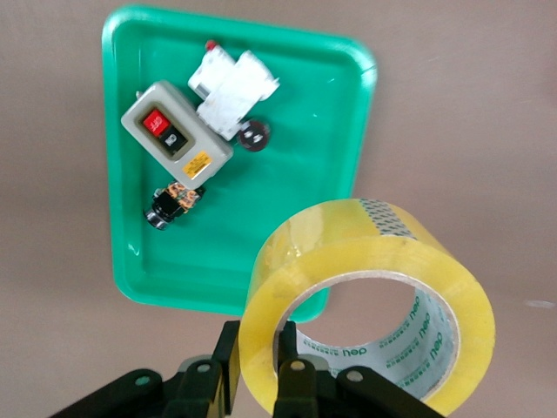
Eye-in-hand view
Prompt: Camera-wise, pixel [365, 180] or the white breaker at [233, 83], which is closer?
[a] pixel [365, 180]
[b] the white breaker at [233, 83]
Response: [b]

Prompt: What's the depth of the green tray at [286, 182] in this frame?
[a] 39.1 cm
[b] 118.2 cm
[c] 81.7 cm
[d] 56.5 cm
Response: [a]

Prompt: Answer this for the image: pixel [533, 242] closer to the camera than the red button at [156, 122]?
[a] Yes
[b] No
Response: [b]

Prompt: please estimate depth for pixel [208, 148]
[a] 32.9 cm
[b] 65.4 cm
Response: [a]

Prompt: How far is the green tray at [286, 182] from the red button at [156, 122]?
[a] 3.3 cm
[b] 7.1 cm
[c] 15.3 cm
[d] 1.6 cm
Response: [c]

Prompt: How far from the camera would you say pixel [537, 232] is?
[a] 40.9 cm
[b] 27.2 cm
[c] 18.1 cm
Response: [a]

Prompt: Q: distance between the white breaker at [233, 83] and pixel [505, 369]?
[a] 54.4 cm
[b] 26.6 cm
Response: [a]

Prompt: What depth would a depth sensor at the camera report for pixel [10, 248]?
[a] 43.4 cm
[b] 21.5 cm
[c] 87.5 cm
Response: [a]

